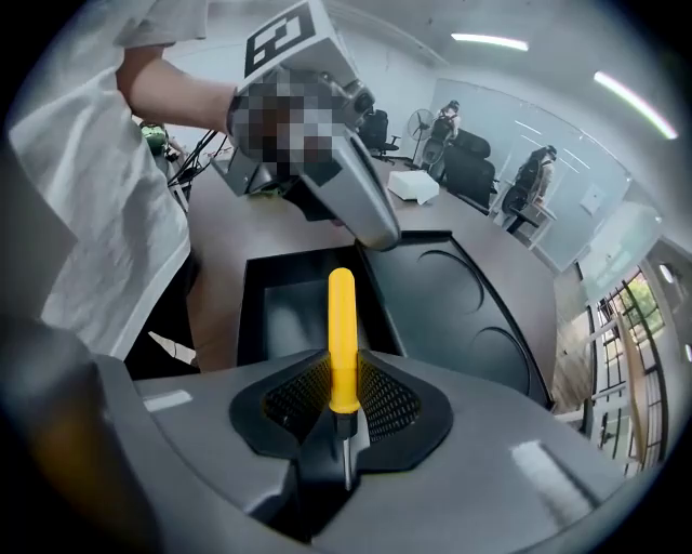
From where the camera is, is pixel x=380, y=401 the more distant one compared to pixel x=378, y=298?
no
How far off is the handle at x=340, y=324 from whoever took this picture? Give it in inches.
4.6
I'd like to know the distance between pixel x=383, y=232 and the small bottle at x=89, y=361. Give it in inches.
not found
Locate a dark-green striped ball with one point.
no dark-green striped ball visible
